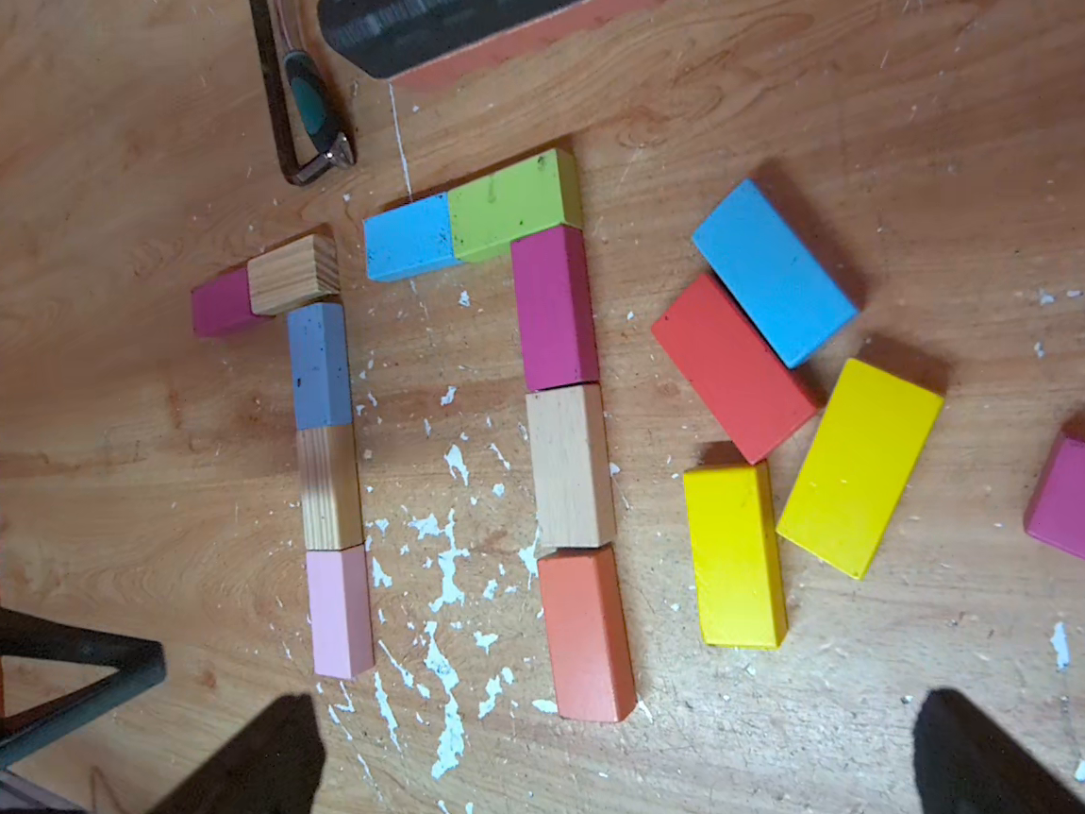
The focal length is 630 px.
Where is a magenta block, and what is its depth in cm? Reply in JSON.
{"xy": [553, 308], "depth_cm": 26.1}
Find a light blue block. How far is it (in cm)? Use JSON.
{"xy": [408, 237], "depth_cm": 30.1}
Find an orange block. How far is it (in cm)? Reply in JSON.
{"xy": [585, 633], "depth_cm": 25.6}
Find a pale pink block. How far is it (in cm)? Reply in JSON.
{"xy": [342, 613], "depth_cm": 32.5}
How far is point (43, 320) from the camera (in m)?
0.536
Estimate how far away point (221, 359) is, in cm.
40.6
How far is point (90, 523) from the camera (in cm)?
49.6
